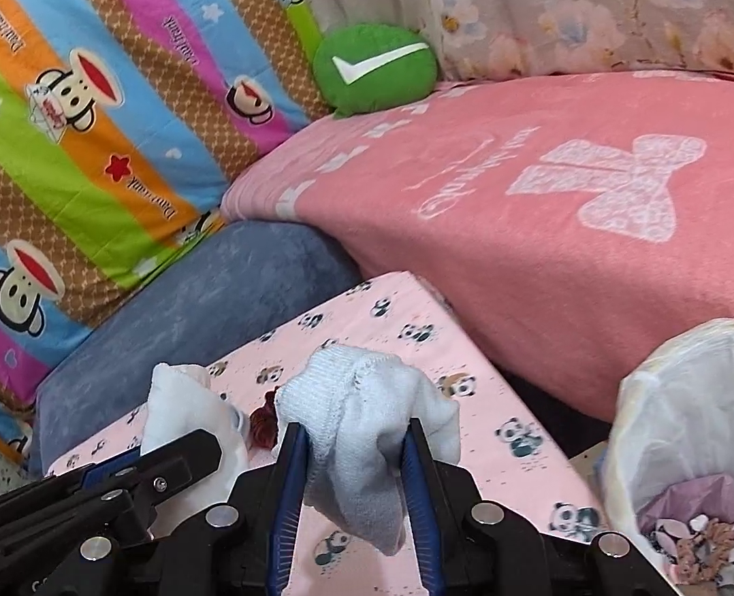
Question: Range to the bunched sock at (x=366, y=414)? Measure in cm. Number only.
Answer: 11.5

Question: Along the viewing direction, how far away is point (x=403, y=178)? Measure in cm. Number only.
Answer: 63.3

Question: Out of point (x=223, y=279) and point (x=575, y=209), which one is the farther away?
Answer: point (x=223, y=279)

Question: Which one's nearer, point (x=92, y=192) or point (x=363, y=223)?
Answer: point (x=363, y=223)

Question: Relative to the camera, is point (x=171, y=403) nearer than point (x=203, y=241)?
Answer: Yes.

Question: What is the Euclidean distance between point (x=223, y=279) and the bunched sock at (x=366, y=414)? Measure in cm. Number only.
Answer: 72.6

